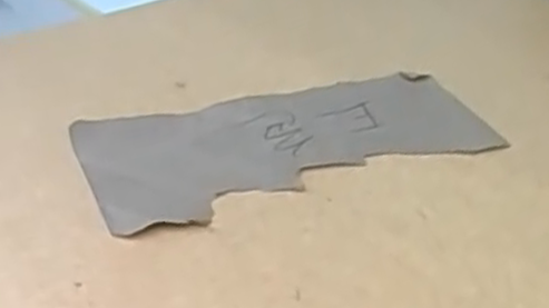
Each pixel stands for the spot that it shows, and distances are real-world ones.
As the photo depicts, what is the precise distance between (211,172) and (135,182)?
51 mm

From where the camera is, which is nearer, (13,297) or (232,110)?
(13,297)

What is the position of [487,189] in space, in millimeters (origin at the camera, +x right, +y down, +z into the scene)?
(145, 24, 543)

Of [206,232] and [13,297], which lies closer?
[13,297]

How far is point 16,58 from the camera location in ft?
2.366

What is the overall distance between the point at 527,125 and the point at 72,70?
377 millimetres

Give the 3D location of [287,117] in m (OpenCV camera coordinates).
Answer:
(0.010, -0.028, 0.619)

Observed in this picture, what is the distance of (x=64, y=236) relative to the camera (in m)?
0.492

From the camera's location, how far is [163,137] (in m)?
0.605

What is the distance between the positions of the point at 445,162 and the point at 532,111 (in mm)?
120

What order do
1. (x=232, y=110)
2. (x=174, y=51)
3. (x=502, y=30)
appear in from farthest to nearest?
1. (x=502, y=30)
2. (x=174, y=51)
3. (x=232, y=110)

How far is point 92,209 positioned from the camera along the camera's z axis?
516 mm

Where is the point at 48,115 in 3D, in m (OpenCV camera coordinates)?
(-0.170, -0.029, 0.628)

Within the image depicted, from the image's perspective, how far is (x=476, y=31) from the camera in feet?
2.697

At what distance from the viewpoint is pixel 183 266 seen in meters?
0.471

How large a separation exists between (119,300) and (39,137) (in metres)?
0.197

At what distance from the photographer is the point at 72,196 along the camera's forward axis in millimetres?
528

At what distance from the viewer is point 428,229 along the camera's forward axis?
1.659 feet

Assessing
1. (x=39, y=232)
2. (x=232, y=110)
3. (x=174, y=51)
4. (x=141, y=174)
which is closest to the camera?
(x=39, y=232)

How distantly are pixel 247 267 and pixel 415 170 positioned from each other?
0.517 ft

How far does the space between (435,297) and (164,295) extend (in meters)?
0.151

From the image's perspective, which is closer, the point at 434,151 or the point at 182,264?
the point at 182,264

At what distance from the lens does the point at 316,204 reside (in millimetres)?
529
